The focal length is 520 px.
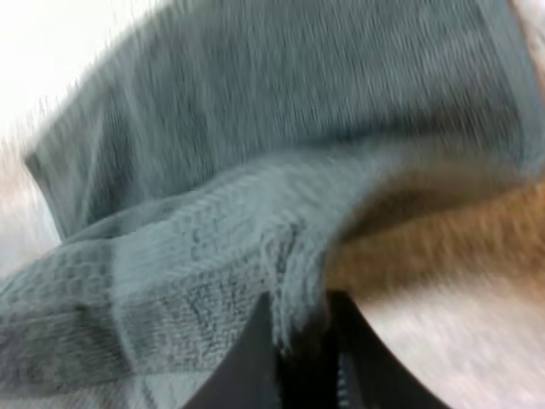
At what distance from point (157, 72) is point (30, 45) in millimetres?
119

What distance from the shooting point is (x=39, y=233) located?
35.1cm

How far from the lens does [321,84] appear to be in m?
0.22

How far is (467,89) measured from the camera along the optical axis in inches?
7.60

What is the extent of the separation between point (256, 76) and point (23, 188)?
8.07 inches

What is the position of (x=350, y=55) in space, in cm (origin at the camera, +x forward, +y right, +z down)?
(21.4, 2.9, -6.4)

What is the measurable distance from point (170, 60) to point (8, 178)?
0.570ft

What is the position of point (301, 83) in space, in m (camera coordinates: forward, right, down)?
(0.227, 0.010, -0.056)

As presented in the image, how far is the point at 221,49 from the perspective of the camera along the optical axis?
0.24 metres

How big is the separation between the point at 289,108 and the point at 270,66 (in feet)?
0.07

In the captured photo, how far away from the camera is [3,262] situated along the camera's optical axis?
382 mm

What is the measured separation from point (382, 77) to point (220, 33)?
0.08 metres

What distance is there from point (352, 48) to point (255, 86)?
0.05 m

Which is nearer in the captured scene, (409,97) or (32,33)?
(409,97)

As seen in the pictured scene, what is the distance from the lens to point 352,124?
0.21 meters

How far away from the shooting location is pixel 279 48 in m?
0.23

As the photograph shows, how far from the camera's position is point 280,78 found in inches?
9.11

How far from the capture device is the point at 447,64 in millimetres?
194

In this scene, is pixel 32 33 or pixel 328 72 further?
pixel 32 33

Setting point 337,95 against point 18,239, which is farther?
point 18,239

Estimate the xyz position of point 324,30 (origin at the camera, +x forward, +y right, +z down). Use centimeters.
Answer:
(21.9, 1.9, -7.6)
